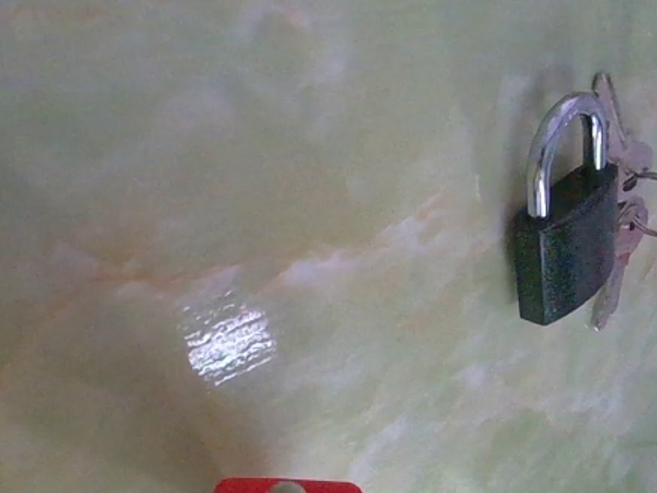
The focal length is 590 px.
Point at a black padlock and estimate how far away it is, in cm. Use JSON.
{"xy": [566, 232], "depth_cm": 13.2}
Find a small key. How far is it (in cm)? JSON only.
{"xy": [632, 209], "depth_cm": 16.5}
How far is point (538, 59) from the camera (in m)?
0.124
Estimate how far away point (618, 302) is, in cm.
19.0
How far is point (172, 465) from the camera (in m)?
0.106
